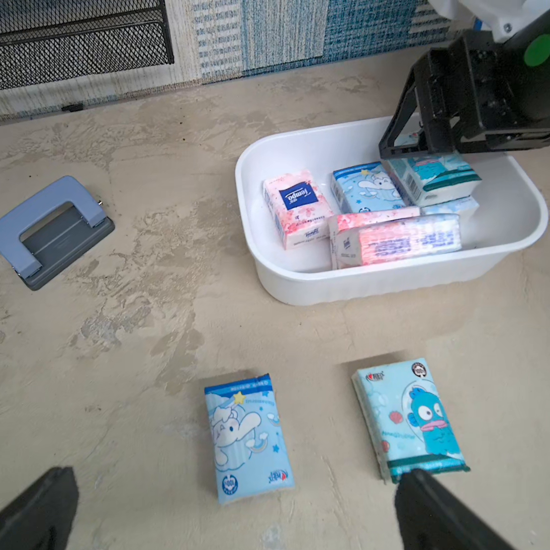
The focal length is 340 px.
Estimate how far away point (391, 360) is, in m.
0.280
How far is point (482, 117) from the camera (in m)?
0.221
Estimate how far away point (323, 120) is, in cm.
43.9
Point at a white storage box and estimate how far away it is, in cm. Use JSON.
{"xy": [507, 224], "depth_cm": 29.0}
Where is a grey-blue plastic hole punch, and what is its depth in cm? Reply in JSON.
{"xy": [41, 254], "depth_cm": 34.5}
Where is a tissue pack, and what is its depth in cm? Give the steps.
Position in the image: (406, 418)
Edge pixels: (369, 434), (445, 410)
Span in pixels = sqrt((445 - 369)**2 + (434 - 410)**2) = 80 px
Actual span ~ 5.3 cm
Depth = focal length * actual span / span in pixels = 340 * 5.3 / 80 = 22.5 cm
